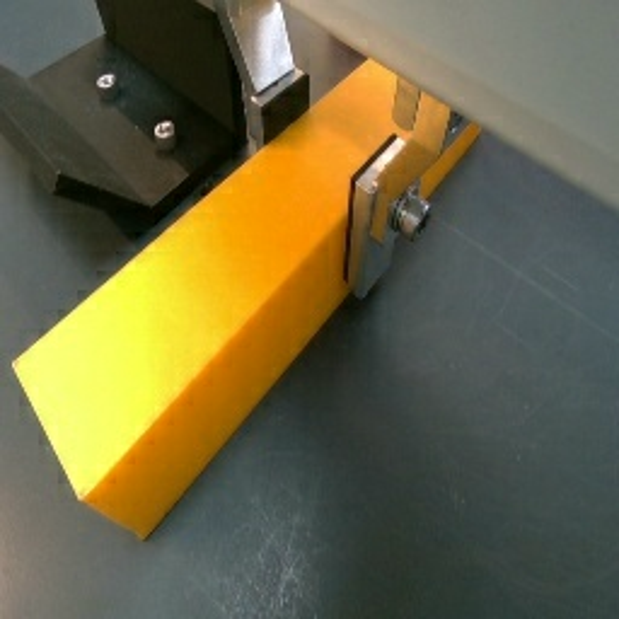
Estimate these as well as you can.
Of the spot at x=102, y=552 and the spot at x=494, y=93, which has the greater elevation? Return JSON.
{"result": "spot at x=494, y=93"}
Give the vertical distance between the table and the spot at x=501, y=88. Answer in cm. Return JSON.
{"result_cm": 8.8}
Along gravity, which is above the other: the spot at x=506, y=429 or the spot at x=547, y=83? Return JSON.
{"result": "spot at x=547, y=83"}
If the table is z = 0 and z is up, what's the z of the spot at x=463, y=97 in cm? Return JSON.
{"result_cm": 8.5}
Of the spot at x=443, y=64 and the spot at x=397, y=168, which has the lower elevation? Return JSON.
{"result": "spot at x=397, y=168"}
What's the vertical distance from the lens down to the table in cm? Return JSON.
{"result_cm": 11.9}
